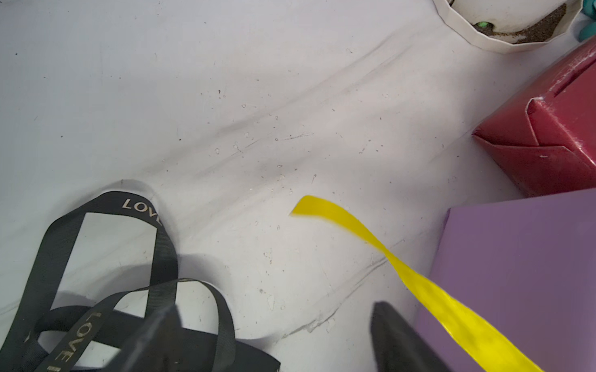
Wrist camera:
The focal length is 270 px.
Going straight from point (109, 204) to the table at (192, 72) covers 5.9 inches.
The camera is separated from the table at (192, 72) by 11.0 inches.
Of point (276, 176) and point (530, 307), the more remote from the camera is point (276, 176).
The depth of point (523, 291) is 6.6 inches.
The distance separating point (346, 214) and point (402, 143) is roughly 3.6 inches.
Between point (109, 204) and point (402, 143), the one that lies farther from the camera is point (402, 143).
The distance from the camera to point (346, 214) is 10.7 inches.
